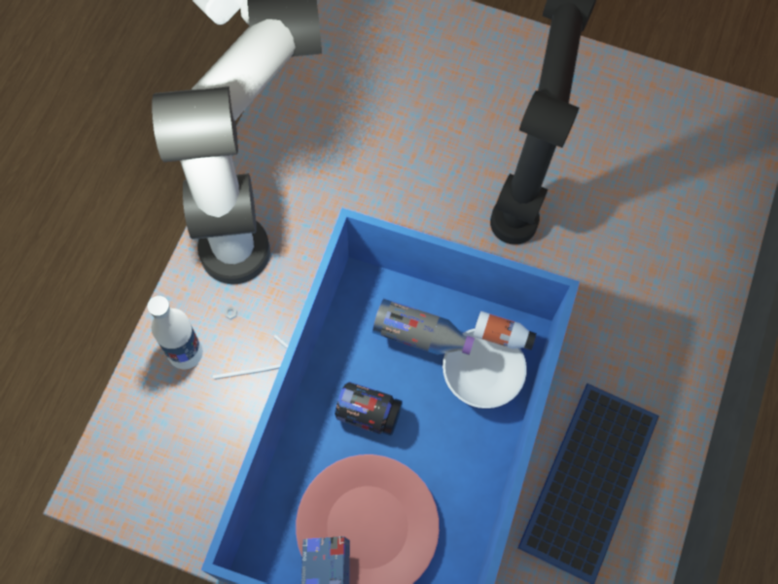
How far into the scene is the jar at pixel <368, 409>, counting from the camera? 1.57 m
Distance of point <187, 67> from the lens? 2.74 m
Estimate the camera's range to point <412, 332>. 1.59 m
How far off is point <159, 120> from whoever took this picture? 1.31 m
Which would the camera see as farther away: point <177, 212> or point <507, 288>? Point <177, 212>
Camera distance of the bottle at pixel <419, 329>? 1.59 m
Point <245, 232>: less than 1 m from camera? No
